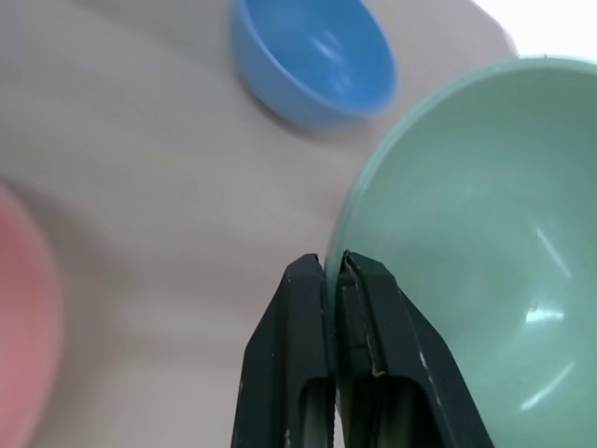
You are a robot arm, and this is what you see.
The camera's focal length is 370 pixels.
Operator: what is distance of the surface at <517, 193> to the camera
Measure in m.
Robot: approx. 0.13 metres
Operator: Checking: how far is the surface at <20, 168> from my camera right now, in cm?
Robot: approx. 18 centimetres
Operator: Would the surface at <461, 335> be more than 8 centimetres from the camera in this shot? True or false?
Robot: true
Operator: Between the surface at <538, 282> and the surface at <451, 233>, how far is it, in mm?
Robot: approx. 42 millimetres
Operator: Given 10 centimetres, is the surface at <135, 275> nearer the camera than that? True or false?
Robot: false
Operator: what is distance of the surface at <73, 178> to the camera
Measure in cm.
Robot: approx. 19 centimetres
